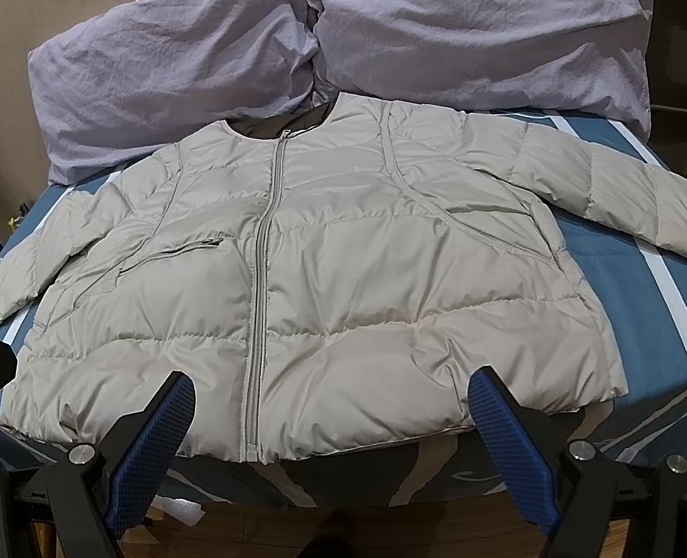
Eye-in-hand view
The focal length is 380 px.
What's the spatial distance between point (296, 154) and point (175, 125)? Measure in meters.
About 0.268 m

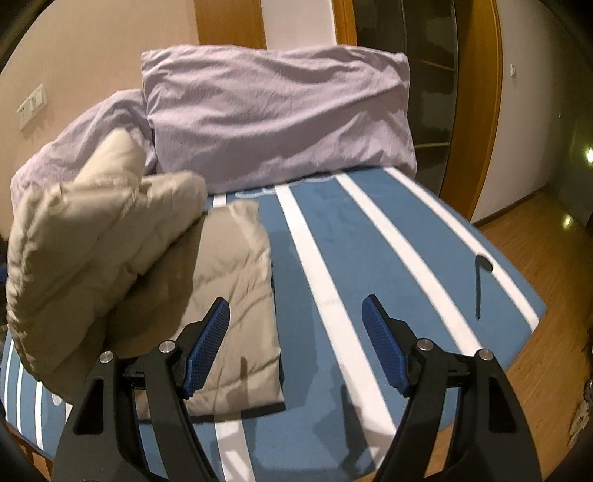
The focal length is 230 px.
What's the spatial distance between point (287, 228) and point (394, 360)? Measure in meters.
About 0.302 m

